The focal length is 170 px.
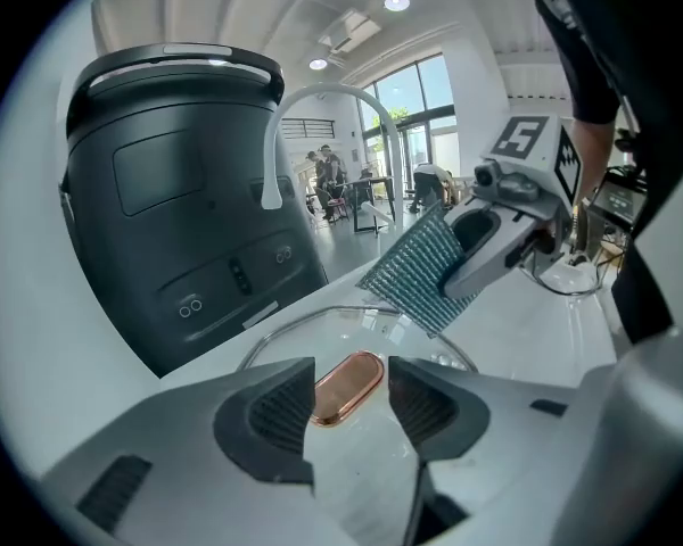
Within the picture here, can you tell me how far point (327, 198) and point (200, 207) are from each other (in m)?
3.461

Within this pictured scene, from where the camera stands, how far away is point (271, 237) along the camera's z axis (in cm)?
39.0

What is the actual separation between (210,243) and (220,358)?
21.1cm

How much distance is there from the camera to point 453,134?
8.984 feet

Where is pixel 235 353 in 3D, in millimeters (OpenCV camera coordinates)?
(-162, 121, 224)

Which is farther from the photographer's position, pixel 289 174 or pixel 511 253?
pixel 289 174

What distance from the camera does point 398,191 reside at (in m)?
0.267

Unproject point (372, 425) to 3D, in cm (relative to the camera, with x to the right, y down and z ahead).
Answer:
(3.1, 16.8, 14.7)

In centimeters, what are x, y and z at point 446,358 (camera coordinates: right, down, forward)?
(13.9, 11.7, 19.0)

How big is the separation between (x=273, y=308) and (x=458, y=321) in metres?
0.406

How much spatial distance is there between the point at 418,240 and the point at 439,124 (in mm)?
4985

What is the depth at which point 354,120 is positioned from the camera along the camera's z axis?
4405 mm

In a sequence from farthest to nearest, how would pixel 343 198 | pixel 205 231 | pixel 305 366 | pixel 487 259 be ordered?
pixel 343 198
pixel 205 231
pixel 487 259
pixel 305 366

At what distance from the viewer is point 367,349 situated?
229 millimetres

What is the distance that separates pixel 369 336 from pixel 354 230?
2.520 metres

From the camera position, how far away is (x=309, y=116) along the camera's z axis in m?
4.374

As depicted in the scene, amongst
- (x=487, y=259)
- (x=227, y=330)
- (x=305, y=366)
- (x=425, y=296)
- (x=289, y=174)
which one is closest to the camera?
(x=305, y=366)

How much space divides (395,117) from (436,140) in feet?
4.813

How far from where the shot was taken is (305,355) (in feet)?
0.755

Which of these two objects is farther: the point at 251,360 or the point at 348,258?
the point at 348,258

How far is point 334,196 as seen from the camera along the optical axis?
336.1cm

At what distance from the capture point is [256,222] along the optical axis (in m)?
0.355

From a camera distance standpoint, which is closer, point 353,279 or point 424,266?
point 424,266
